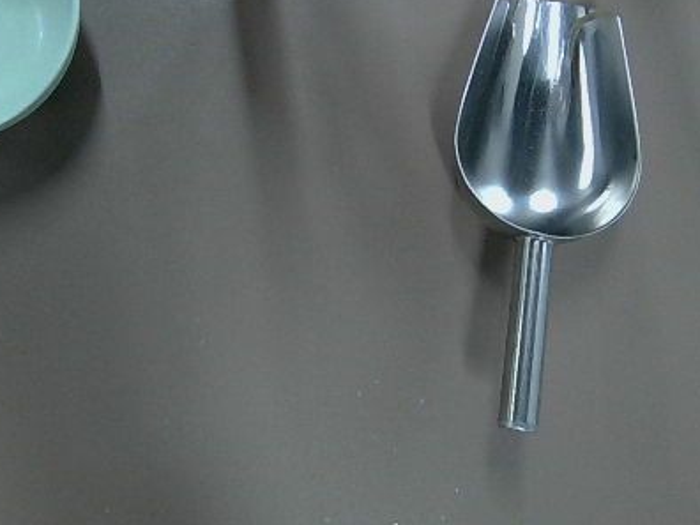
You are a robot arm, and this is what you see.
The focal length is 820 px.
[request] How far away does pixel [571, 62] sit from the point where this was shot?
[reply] 44.4 centimeters
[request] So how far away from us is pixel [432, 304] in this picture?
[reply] 44.9 centimeters
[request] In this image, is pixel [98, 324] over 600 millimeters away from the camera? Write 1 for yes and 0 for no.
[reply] 0
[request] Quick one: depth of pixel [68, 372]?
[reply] 42.6 centimeters
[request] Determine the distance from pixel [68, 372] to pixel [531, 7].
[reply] 31.8 centimeters
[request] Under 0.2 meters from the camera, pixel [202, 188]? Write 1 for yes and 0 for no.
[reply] 0
